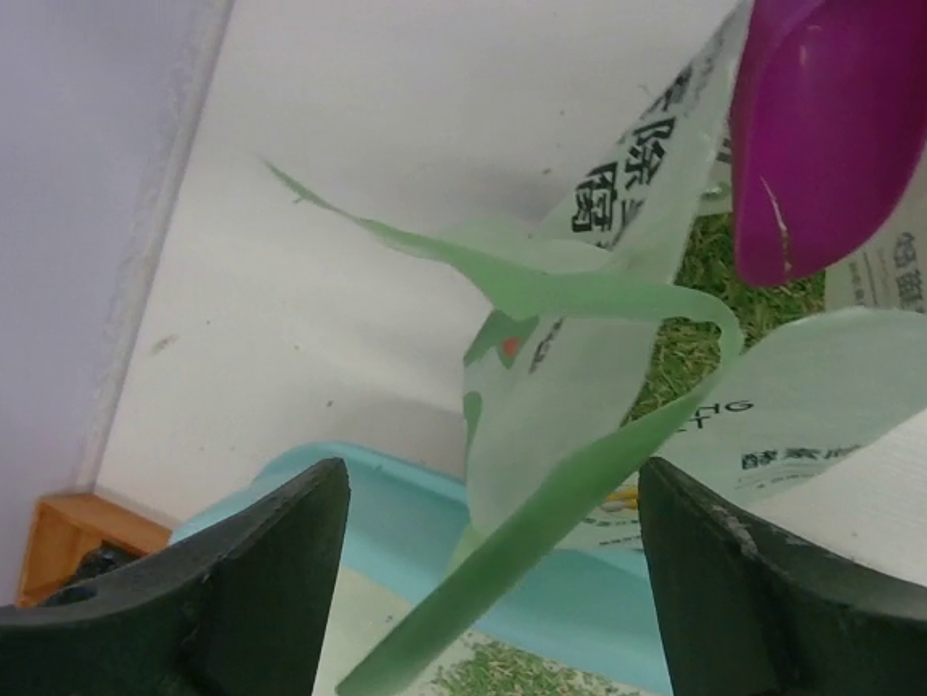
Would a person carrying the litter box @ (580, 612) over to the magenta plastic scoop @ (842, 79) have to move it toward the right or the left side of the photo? Right.
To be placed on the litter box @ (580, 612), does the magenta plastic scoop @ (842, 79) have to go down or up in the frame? Down.
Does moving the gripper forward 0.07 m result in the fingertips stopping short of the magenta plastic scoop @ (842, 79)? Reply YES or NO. YES.
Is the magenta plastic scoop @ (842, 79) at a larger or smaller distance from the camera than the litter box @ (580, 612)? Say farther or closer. Closer.
